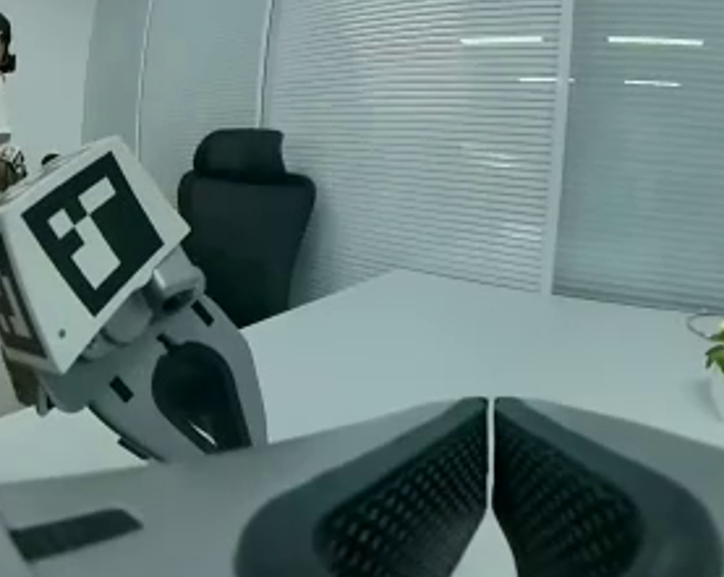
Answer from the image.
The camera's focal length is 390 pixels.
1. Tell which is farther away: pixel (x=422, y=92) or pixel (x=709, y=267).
pixel (x=422, y=92)
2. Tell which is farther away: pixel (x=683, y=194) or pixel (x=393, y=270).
pixel (x=393, y=270)
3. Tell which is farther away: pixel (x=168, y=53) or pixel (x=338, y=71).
pixel (x=168, y=53)
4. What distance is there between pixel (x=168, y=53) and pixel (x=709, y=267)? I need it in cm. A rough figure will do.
231
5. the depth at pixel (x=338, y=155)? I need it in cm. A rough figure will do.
121
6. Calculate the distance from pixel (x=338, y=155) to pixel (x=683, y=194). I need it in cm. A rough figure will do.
98
